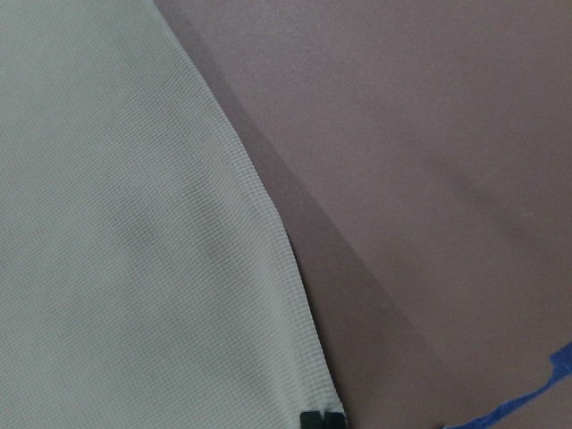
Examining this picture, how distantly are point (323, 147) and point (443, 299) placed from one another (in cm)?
8.9

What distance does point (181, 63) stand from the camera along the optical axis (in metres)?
0.218

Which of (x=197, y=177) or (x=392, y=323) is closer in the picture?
(x=392, y=323)

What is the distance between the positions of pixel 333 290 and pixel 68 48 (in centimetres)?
19.8

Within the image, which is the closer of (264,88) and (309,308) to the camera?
(309,308)

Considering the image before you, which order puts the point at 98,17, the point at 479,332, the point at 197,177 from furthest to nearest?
the point at 98,17
the point at 197,177
the point at 479,332

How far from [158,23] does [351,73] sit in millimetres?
109

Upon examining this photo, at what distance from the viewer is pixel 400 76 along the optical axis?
19.7 centimetres

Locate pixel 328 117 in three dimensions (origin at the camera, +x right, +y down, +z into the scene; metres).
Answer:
(0.020, -0.047, 0.201)

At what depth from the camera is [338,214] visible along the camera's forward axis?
0.194 m

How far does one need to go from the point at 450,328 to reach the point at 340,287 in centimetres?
5.0

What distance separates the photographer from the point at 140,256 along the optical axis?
0.207 metres

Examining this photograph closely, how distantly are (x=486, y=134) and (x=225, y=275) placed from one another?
13.6cm

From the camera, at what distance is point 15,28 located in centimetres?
24.1

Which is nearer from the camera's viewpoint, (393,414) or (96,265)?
(393,414)

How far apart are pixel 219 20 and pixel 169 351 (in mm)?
171

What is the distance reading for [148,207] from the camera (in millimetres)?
210

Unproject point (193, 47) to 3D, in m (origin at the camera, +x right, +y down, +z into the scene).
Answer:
(-0.050, -0.088, 0.220)

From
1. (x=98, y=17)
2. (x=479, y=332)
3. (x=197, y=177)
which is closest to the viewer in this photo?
(x=479, y=332)

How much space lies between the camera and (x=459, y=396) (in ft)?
0.570

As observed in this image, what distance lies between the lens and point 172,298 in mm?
200

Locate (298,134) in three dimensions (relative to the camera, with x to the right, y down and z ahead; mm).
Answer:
(5, -39, 203)

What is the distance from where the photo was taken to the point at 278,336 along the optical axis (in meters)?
0.183
